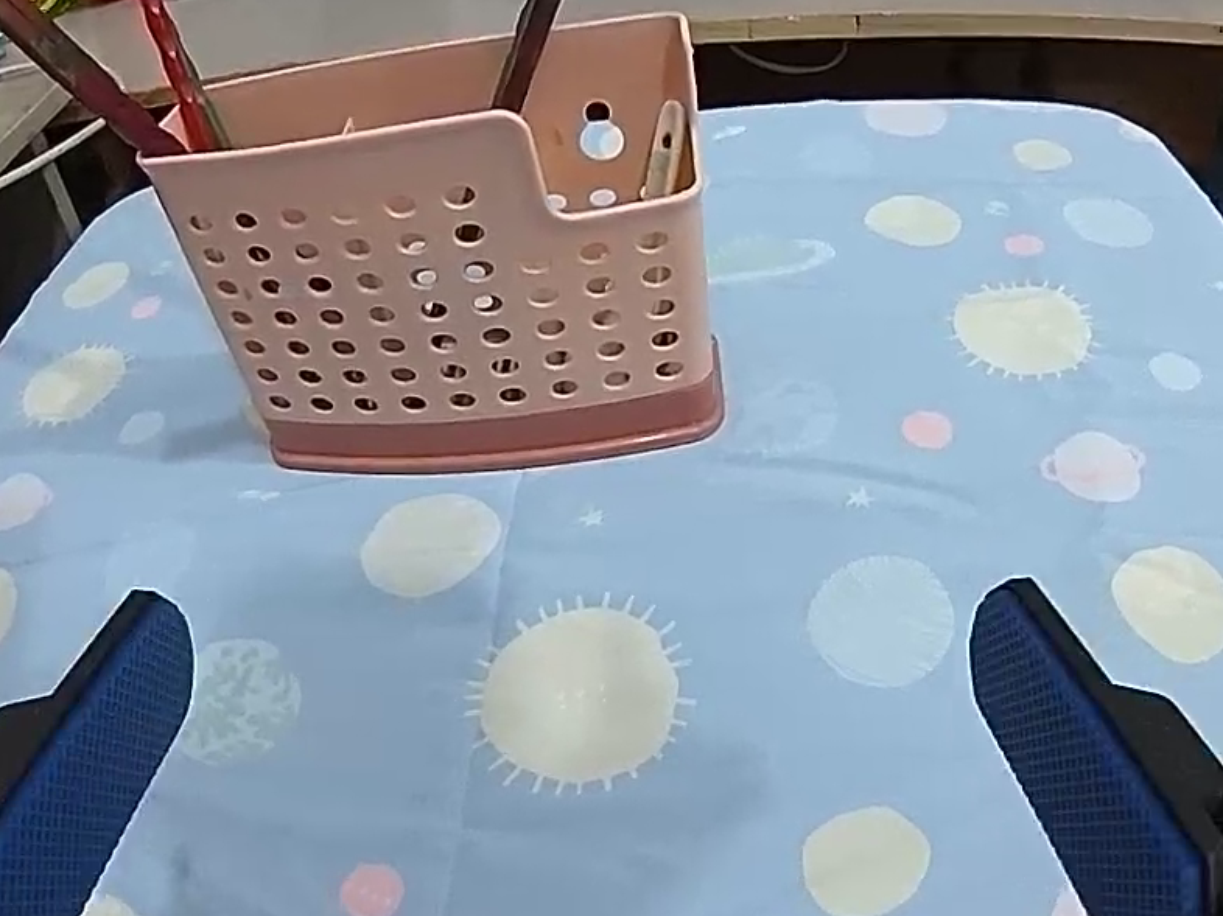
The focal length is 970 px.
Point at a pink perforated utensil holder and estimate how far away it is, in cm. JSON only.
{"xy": [436, 279], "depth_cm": 31.4}
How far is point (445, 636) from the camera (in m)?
0.31
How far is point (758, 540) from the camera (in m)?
0.32
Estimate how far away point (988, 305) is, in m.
0.40
